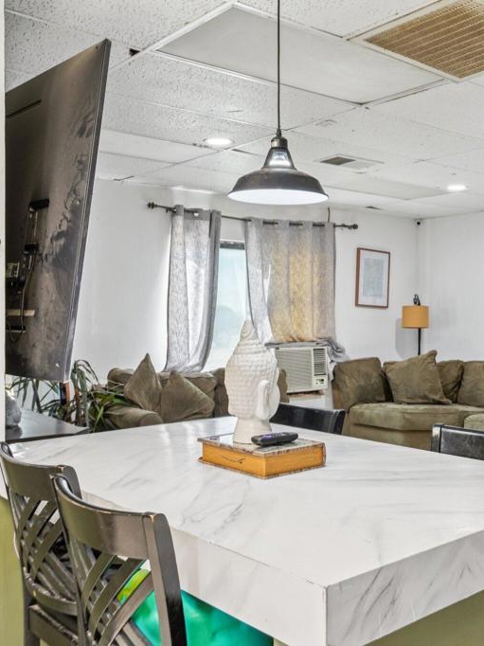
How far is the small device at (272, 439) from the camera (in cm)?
196.8
